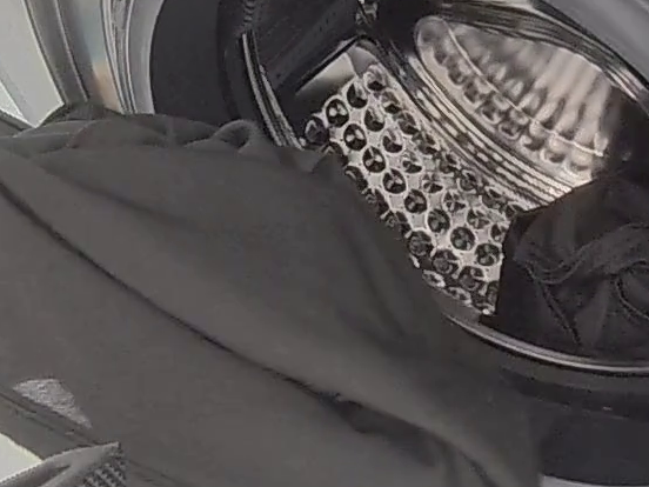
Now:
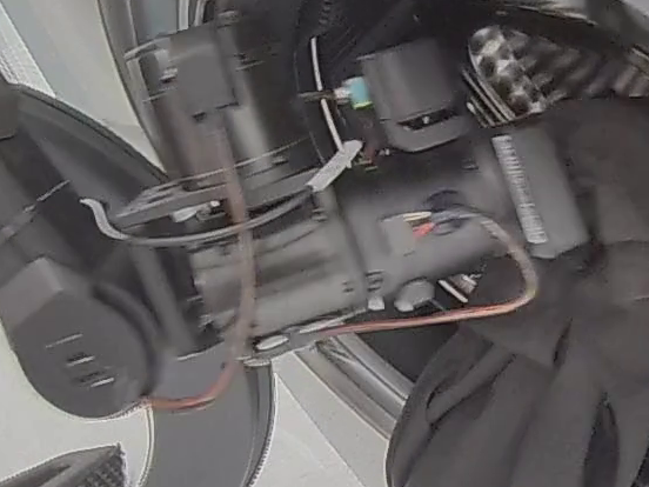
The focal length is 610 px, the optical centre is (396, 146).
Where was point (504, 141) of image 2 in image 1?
moved
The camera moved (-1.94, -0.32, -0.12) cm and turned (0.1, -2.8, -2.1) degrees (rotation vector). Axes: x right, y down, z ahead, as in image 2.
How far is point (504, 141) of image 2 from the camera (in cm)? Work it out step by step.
Match in image 1: it moved, so can't triangulate
Depth by eye ≈ 21.8 cm
